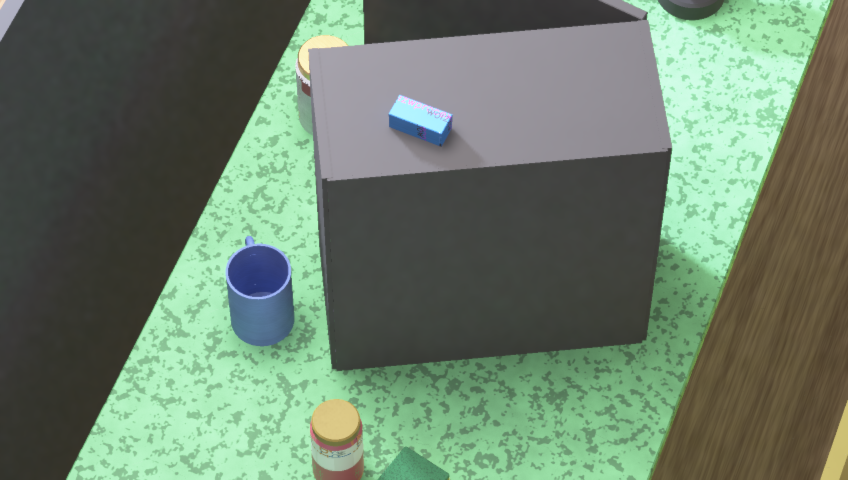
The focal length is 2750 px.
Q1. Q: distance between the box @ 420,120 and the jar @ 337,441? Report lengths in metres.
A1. About 0.41 m

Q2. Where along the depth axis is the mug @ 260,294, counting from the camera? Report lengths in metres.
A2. About 3.49 m

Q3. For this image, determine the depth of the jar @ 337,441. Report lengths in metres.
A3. About 3.23 m

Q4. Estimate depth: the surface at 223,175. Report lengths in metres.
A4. About 3.59 m

